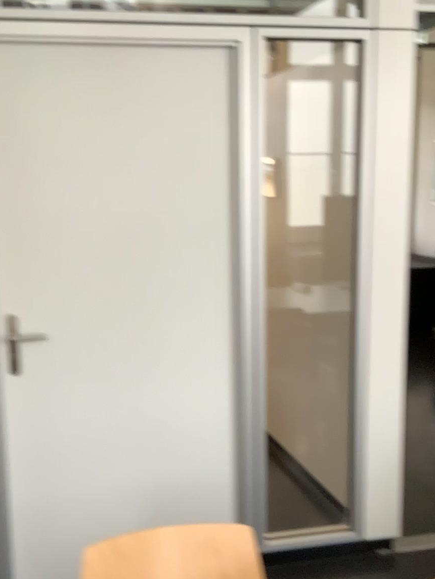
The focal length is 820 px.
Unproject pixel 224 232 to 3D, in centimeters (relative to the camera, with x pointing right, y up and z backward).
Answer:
(3, 22, -315)

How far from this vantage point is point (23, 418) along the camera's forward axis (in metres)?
3.05

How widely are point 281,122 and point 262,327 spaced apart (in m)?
1.15

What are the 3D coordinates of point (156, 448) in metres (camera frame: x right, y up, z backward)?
(-0.24, -0.63, -3.20)

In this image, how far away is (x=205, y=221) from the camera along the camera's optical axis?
313cm

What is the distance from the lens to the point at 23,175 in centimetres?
294

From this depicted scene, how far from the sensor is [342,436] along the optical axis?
3895 mm

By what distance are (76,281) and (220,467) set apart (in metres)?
0.95

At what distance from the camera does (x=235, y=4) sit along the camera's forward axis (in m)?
3.48

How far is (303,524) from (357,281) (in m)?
1.19

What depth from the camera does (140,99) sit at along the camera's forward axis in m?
3.00

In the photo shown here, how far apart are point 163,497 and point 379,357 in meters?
1.09

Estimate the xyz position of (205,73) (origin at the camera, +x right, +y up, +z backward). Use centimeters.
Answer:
(-4, 79, -304)

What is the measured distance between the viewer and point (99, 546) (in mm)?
1874

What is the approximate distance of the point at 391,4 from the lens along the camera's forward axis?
3.12 m

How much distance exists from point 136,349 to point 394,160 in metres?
1.27

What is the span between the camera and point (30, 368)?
304 centimetres
